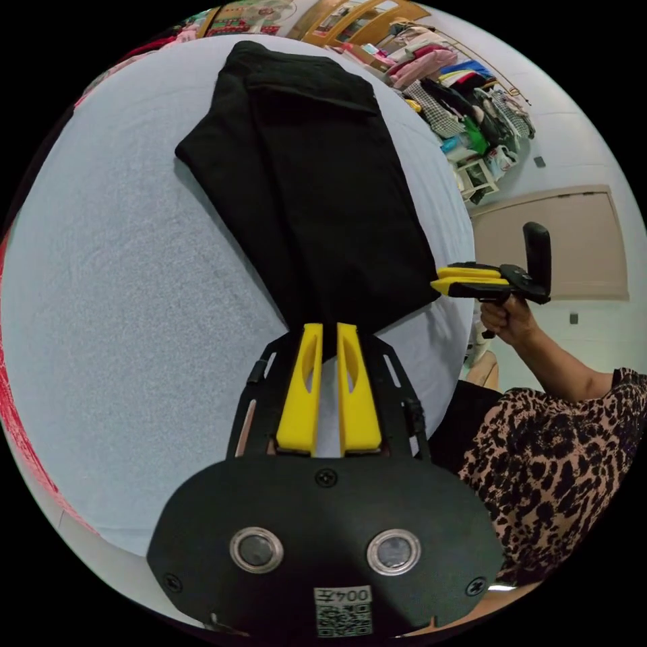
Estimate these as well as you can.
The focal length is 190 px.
> Depth of the spot at [202, 263] from the viewer? Measure in centimeters. A rough figure will do. Leave out the unit.
17
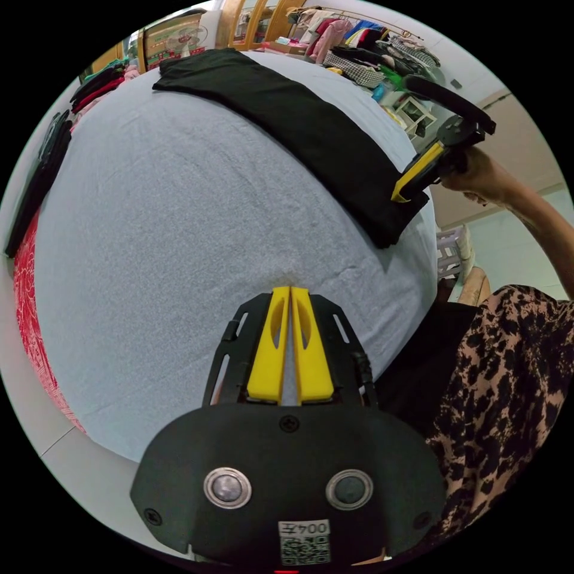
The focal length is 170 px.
> Depth of the spot at [347, 283] from the viewer? Measure in centimeters. A rough figure will do. Leave out the unit.
24
